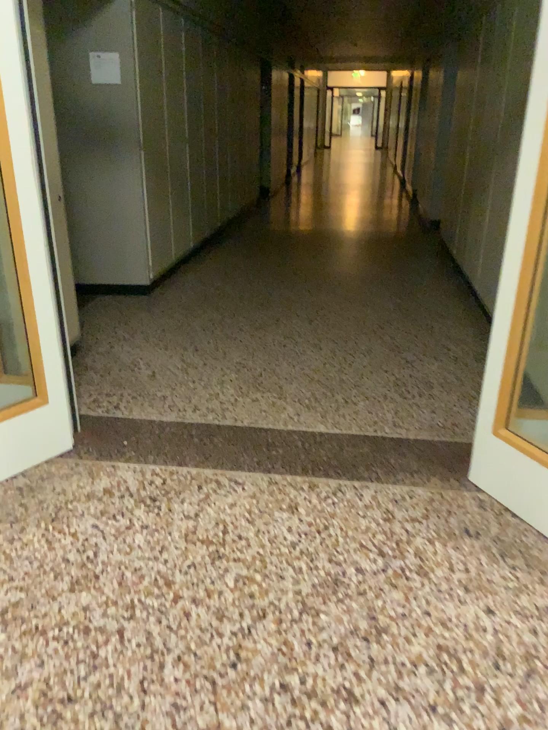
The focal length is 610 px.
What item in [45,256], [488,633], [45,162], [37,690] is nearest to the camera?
[37,690]

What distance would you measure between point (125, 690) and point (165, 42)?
464 cm

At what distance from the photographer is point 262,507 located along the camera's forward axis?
2326 mm

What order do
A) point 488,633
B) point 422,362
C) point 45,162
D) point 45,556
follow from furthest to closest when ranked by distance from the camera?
point 422,362
point 45,162
point 45,556
point 488,633

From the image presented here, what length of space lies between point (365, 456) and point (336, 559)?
69 cm

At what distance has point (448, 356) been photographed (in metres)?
3.75

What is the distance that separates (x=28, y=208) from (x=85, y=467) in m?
1.07

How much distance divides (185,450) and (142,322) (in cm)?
186

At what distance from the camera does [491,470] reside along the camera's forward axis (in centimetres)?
235

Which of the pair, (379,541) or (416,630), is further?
(379,541)

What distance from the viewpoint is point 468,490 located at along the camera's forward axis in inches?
95.6

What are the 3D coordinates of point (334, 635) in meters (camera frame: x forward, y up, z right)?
(1.76, -0.81, 0.18)

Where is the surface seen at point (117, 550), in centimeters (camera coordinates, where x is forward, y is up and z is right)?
(209, -67, -54)

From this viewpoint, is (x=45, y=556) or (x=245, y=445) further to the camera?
(x=245, y=445)

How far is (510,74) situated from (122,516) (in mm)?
3599

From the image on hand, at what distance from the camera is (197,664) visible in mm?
1666

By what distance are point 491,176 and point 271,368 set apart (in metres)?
2.19

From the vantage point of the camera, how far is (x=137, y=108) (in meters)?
4.51

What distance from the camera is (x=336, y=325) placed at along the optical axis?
4277 millimetres

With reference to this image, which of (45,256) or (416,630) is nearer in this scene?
(416,630)

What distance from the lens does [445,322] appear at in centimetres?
434

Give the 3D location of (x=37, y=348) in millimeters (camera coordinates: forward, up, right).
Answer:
(2463, 37, -957)

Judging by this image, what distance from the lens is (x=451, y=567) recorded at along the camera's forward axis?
2.03m
